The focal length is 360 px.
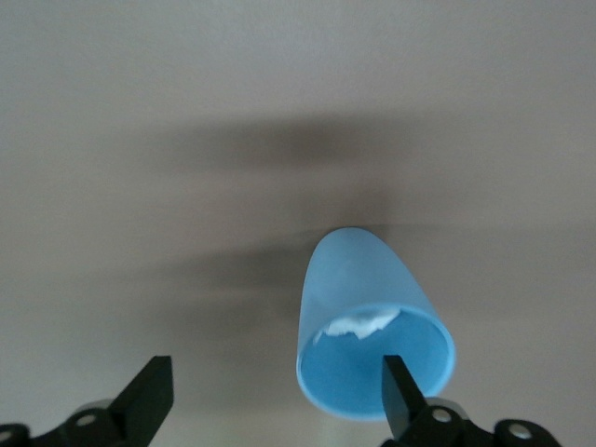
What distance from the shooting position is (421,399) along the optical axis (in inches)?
4.56

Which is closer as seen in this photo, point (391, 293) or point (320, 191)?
point (391, 293)

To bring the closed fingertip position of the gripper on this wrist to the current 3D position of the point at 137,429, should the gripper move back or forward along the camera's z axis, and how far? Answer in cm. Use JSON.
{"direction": "back", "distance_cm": 4.5}

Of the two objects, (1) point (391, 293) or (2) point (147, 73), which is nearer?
(1) point (391, 293)

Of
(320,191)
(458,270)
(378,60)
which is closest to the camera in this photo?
(378,60)

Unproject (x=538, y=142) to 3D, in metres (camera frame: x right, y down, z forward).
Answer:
(0.155, -0.055, 0.233)

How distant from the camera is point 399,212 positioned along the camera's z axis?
25.5 centimetres

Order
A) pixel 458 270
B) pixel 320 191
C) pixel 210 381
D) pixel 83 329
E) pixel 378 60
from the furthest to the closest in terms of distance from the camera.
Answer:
pixel 210 381, pixel 83 329, pixel 458 270, pixel 320 191, pixel 378 60

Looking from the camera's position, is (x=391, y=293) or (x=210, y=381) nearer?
(x=391, y=293)

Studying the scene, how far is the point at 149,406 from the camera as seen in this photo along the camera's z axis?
0.419ft

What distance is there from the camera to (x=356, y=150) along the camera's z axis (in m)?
0.235

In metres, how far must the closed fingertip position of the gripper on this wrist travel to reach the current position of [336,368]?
0.073

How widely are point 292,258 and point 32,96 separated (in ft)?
0.646

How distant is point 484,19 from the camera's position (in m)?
0.202

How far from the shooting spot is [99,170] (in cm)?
24.1

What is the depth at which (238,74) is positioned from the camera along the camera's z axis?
0.705 ft

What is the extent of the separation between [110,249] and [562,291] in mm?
353

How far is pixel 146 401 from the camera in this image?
12.6 centimetres

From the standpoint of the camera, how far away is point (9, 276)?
0.279 m

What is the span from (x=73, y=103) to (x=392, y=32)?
0.198 m

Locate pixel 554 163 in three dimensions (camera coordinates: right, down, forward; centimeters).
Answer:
(16.9, -4.3, 23.9)

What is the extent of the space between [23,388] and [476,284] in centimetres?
41.4

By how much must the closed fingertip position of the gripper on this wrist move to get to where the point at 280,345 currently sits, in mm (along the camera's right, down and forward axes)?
(-7, 40, 147)

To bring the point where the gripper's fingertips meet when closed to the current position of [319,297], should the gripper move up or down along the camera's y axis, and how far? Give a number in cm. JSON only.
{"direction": "up", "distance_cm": 2.5}

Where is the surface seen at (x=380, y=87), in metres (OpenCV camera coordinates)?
(0.048, -0.085, 0.218)

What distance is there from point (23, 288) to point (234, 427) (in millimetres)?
230

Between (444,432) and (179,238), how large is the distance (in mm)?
216
